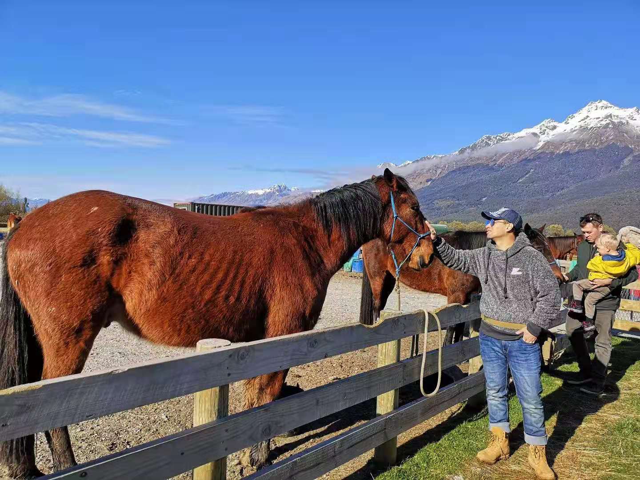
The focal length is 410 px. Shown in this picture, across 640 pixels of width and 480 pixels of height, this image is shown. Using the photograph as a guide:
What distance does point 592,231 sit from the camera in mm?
5387

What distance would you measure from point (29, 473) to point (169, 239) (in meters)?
1.75

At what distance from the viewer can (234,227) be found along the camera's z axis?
3320 mm

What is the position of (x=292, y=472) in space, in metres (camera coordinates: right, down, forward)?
(-0.16, 1.38, 2.42)

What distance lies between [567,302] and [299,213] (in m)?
6.92

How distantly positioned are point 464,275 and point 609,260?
2.34m

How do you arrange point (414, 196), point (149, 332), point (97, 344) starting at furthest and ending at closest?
point (97, 344) → point (414, 196) → point (149, 332)

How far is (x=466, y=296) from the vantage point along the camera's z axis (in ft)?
23.5

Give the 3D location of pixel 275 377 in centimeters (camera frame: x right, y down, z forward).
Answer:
(-35, 109, 322)

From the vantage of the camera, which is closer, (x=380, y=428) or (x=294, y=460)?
(x=294, y=460)

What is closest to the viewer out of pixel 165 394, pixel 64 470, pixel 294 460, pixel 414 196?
pixel 64 470

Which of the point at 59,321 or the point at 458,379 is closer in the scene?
the point at 59,321

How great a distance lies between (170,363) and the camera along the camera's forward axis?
1.80m

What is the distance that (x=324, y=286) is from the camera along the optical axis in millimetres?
3570

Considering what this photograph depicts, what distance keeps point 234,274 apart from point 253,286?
0.59 feet

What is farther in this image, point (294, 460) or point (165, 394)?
point (294, 460)

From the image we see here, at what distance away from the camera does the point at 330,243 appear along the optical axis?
3824 mm

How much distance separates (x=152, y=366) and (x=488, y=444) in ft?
10.9

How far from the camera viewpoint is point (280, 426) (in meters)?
2.40

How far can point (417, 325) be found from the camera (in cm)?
359

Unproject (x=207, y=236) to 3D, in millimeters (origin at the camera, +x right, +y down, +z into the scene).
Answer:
(-860, -25, 3105)

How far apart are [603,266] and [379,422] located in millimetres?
3821

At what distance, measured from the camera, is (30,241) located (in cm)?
269
